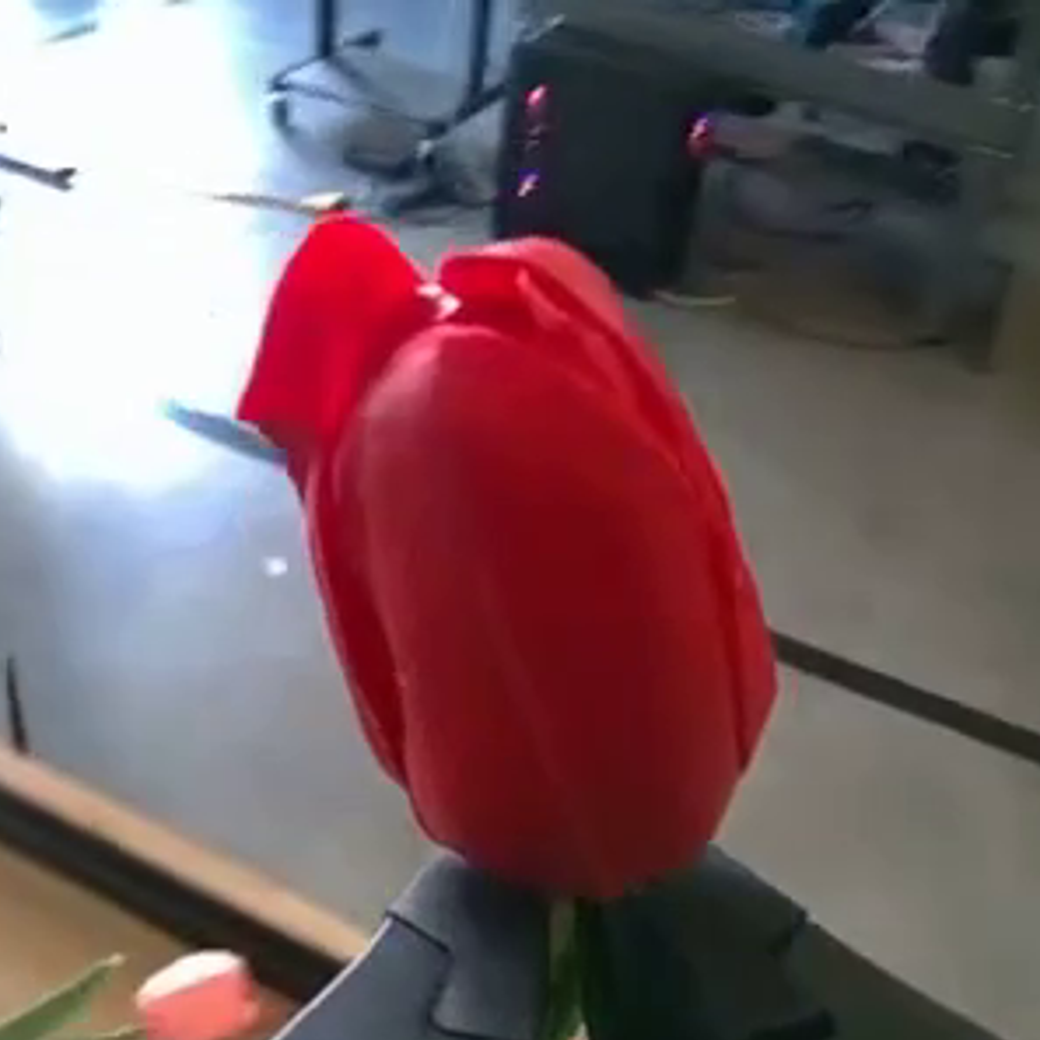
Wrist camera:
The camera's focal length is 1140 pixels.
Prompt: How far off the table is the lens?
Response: 464 mm

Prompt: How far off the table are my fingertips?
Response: 375 mm

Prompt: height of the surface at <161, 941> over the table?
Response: 0 mm

